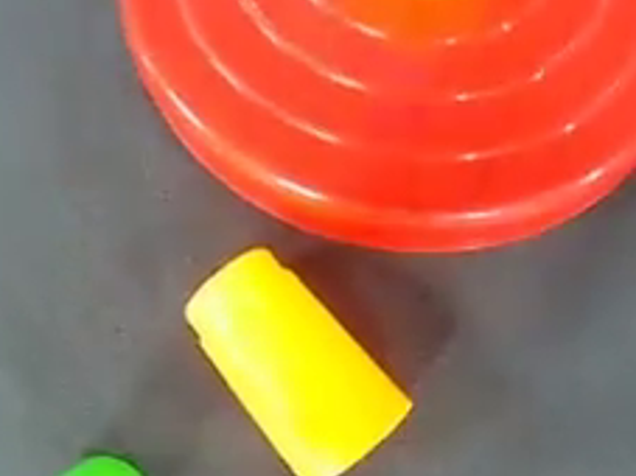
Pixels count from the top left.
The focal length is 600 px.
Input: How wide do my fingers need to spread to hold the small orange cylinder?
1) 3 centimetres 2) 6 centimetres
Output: 1
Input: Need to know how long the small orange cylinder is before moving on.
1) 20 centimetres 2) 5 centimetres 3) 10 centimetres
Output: 2
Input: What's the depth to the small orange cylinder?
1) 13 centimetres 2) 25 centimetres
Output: 1
